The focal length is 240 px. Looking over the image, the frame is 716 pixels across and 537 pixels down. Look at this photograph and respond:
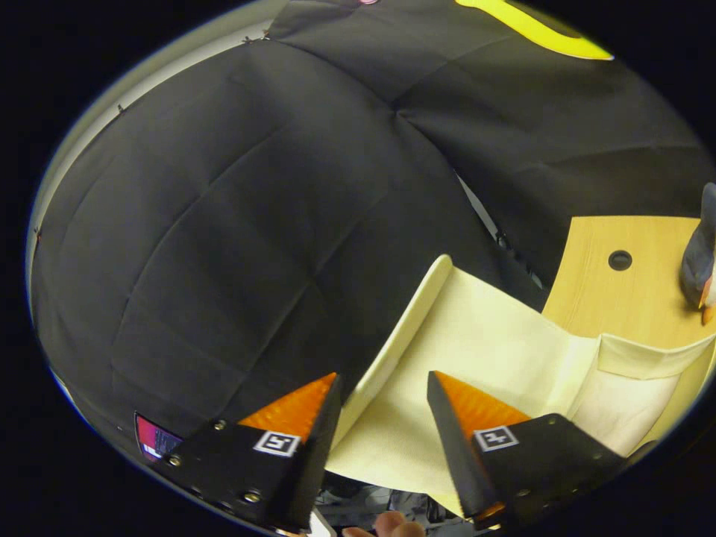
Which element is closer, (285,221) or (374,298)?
(285,221)

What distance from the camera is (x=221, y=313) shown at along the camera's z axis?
21.08 inches

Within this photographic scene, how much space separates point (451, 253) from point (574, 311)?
0.44 m

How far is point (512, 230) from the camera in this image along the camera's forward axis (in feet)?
2.42

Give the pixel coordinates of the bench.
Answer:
[637, 290]

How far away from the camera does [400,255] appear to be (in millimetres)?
678

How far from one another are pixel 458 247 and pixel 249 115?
2.587 feet

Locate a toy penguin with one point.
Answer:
(711, 253)

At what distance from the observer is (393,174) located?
2.103 feet

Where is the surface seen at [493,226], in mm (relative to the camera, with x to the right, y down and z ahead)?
(511, -191, 820)

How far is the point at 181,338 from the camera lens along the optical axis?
1.622ft

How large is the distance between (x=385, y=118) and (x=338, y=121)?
0.15m

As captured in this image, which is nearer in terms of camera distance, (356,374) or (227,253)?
(227,253)

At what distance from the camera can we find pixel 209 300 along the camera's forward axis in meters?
0.52

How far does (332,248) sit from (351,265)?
0.07 metres

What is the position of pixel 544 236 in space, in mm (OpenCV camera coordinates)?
(607, -130, 633)

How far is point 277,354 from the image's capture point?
589 millimetres

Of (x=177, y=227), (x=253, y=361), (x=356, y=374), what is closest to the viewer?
(x=177, y=227)

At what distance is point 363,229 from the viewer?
2.095 ft
